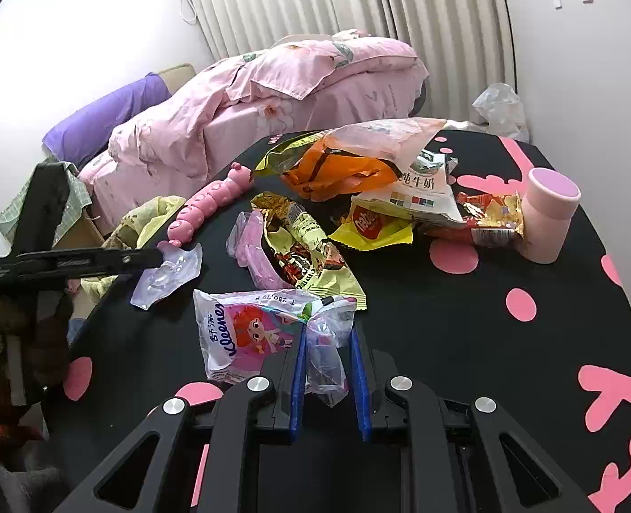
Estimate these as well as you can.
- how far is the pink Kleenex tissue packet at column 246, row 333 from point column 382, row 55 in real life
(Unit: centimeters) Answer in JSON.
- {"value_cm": 73.0}
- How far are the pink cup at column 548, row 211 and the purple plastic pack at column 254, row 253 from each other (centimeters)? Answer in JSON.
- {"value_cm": 23.1}
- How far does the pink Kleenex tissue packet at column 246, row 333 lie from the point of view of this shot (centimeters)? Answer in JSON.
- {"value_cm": 13.1}
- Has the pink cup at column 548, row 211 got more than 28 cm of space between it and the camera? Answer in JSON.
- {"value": false}
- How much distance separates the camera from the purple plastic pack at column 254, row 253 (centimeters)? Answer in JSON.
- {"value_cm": 21.4}
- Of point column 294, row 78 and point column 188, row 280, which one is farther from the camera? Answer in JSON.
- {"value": "point column 294, row 78"}
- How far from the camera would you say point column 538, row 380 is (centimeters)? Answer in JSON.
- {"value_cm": 11.4}
